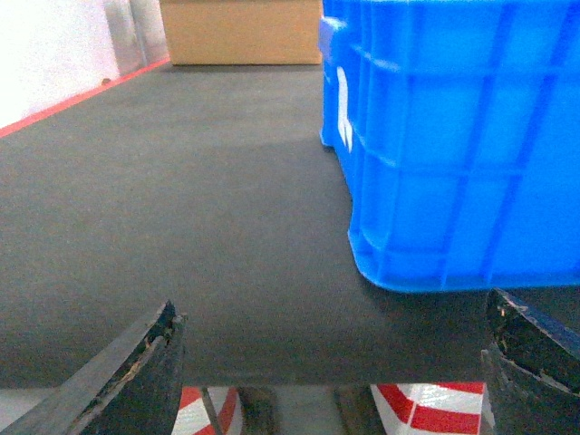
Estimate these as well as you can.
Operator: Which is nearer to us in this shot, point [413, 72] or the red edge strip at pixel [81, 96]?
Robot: point [413, 72]
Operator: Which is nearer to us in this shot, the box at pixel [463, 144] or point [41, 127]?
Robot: the box at pixel [463, 144]
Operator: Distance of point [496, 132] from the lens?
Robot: around 17.4 cm
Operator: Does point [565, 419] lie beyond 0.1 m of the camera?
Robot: no
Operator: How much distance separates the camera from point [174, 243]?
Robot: around 29.6 cm
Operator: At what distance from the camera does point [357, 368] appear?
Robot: around 21.4 cm
